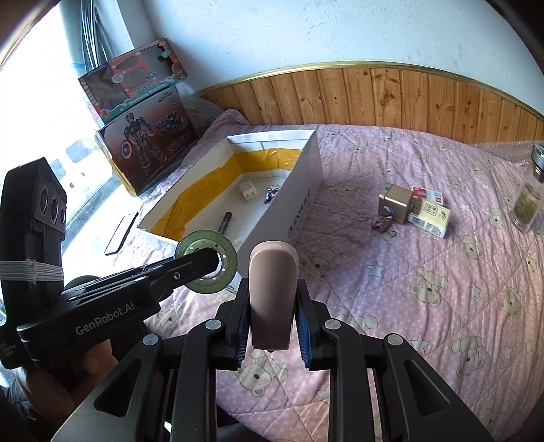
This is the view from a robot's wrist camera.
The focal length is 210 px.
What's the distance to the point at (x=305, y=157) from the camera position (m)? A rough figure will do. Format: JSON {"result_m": 0.33}
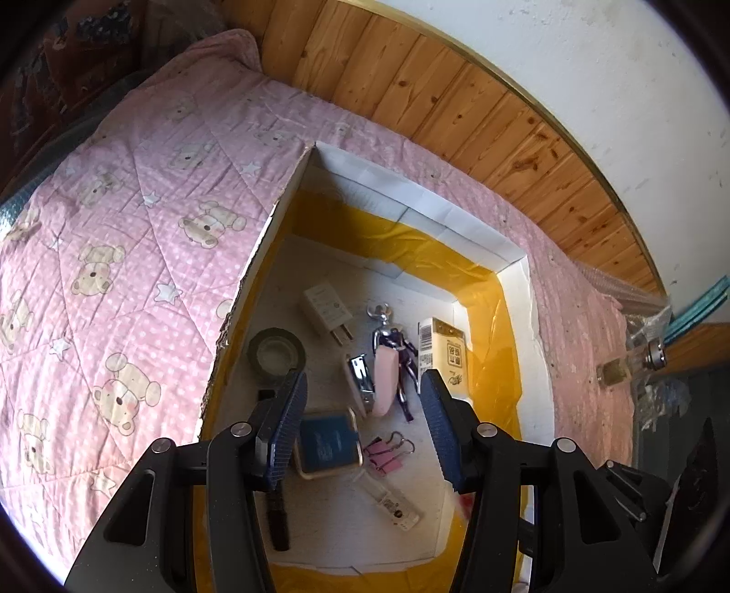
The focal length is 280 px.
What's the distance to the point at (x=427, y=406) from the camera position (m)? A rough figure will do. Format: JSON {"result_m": 0.11}
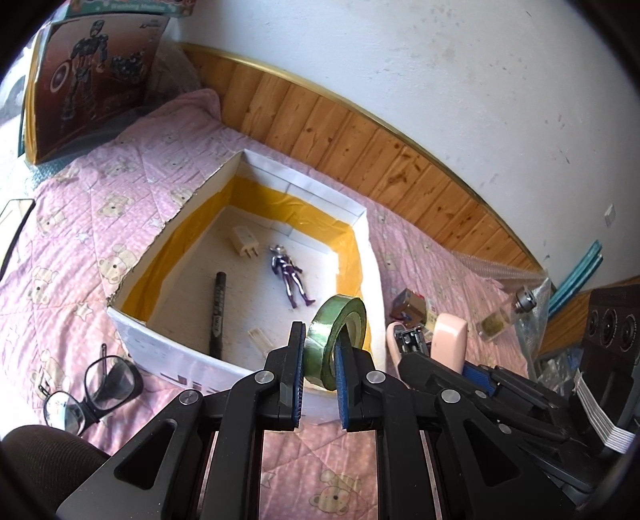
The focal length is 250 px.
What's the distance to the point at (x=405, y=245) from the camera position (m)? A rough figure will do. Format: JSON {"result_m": 0.65}
